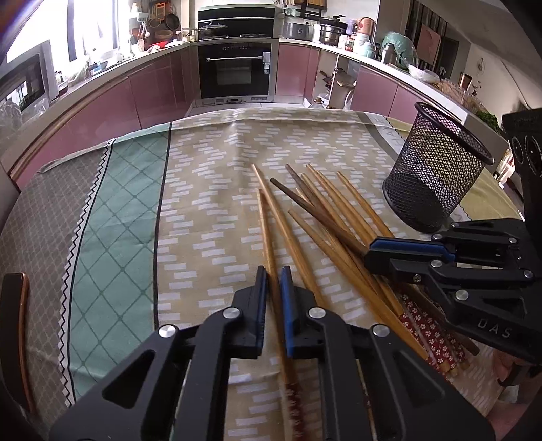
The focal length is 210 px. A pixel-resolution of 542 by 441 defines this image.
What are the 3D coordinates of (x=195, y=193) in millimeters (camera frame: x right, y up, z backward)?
(-65, 22, -170)

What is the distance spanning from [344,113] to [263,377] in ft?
1.09

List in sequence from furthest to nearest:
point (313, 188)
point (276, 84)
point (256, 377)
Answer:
point (276, 84) → point (313, 188) → point (256, 377)

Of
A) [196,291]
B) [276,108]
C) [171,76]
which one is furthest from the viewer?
[171,76]

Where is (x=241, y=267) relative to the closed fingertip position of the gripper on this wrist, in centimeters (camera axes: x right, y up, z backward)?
(-2.0, 0.4, -0.3)

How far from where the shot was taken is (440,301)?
0.07 m

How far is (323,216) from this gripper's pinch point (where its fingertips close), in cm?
6.2

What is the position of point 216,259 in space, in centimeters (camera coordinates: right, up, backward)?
(-3.7, -2.6, -13.5)

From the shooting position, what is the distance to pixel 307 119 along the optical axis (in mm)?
257

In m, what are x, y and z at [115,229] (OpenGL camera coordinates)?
(-0.132, -0.008, -0.139)

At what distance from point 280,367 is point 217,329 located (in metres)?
0.06

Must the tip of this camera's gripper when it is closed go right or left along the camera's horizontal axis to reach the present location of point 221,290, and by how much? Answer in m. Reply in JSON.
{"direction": "left", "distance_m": 0.031}

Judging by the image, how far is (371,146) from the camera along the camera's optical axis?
24.9 centimetres

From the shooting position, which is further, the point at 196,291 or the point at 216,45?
the point at 216,45

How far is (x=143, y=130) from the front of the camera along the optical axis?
0.21 m

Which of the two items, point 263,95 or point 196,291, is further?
point 263,95

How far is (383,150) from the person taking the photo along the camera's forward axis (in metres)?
0.25

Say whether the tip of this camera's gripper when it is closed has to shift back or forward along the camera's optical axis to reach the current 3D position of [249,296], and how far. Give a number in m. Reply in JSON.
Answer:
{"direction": "back", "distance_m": 0.034}

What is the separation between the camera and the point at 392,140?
26.7 cm

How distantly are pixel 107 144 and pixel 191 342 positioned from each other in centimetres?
27.2

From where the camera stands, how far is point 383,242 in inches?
4.88

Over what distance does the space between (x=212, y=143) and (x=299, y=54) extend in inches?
88.73

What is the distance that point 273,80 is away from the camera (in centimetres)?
191.8

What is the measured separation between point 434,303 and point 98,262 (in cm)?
26.6

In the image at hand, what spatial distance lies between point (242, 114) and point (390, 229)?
0.21m

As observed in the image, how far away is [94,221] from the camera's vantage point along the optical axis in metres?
0.14

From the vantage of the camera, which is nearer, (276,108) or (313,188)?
(313,188)
